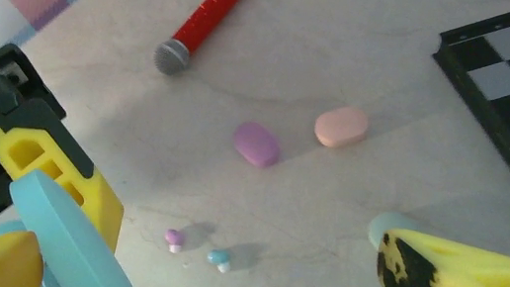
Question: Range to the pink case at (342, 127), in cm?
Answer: 44.4

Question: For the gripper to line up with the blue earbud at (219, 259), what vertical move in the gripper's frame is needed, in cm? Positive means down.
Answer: 25.9

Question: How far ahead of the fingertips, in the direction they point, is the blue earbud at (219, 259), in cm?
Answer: 23.0

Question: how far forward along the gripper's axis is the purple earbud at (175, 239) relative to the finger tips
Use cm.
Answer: 25.7

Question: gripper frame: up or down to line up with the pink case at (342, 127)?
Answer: down

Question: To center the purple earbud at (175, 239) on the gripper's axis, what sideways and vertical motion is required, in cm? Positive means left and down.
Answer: [3.5, 25.8]

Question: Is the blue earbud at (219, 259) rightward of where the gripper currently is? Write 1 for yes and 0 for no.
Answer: 1

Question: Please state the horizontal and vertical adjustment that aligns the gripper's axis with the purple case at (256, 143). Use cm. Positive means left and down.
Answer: [-5.9, 17.2]

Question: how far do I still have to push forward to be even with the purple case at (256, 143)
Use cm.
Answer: 32.4

